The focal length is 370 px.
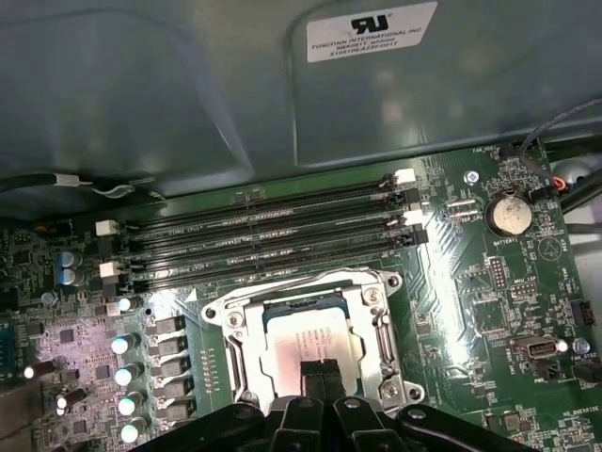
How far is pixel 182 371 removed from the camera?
18.2 cm

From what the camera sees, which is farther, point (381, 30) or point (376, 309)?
point (376, 309)

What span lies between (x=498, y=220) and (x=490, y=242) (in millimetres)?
12

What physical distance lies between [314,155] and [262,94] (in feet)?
0.225

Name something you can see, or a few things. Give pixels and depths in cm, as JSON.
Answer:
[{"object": "cpu", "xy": [309, 340], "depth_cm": 18.0}]

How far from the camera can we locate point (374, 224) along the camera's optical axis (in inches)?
7.56

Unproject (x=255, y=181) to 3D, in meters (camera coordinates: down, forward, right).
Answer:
(-0.026, 0.198, -0.023)

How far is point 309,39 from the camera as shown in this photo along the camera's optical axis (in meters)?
0.089

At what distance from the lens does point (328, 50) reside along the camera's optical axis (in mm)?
95

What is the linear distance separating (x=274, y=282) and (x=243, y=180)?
5.5 centimetres

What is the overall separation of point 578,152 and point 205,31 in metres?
0.228

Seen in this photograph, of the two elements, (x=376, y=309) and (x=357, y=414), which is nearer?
(x=357, y=414)

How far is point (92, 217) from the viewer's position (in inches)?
7.73

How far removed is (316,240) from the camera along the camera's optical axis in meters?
0.193

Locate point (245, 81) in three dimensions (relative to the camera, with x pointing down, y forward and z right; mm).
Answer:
(-41, 103, -15)

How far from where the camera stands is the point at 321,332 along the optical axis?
181mm

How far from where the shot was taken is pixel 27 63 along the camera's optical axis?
84mm
